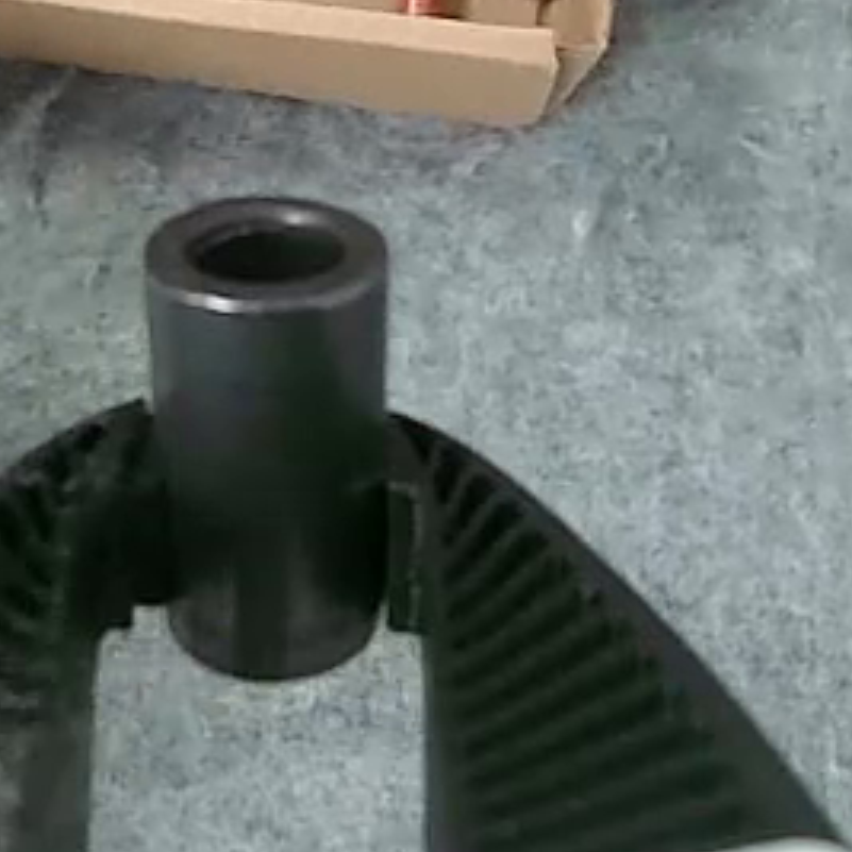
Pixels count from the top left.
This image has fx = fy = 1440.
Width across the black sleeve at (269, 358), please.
0.020 m
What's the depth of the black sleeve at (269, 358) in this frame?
0.118 m
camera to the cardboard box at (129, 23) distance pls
0.265 m
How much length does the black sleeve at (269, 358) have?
0.045 m
